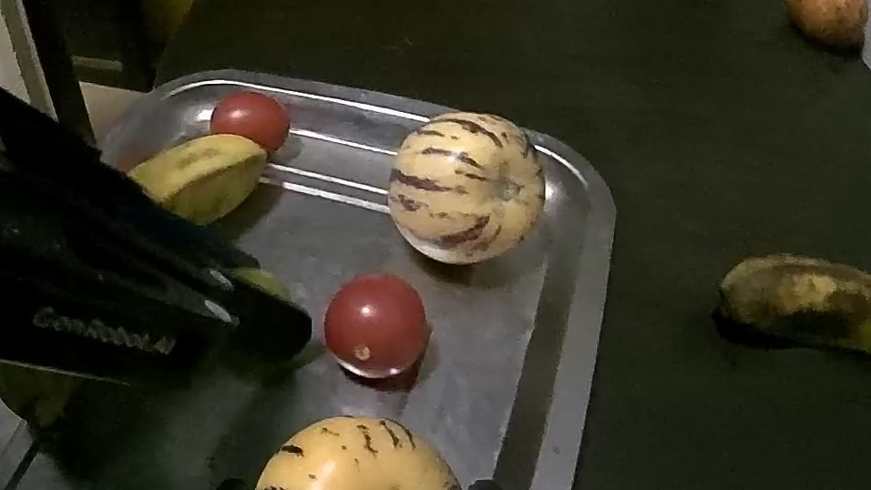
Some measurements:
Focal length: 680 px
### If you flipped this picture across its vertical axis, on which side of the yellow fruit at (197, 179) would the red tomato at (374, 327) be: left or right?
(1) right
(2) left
2

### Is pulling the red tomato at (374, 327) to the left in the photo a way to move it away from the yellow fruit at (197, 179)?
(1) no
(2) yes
1

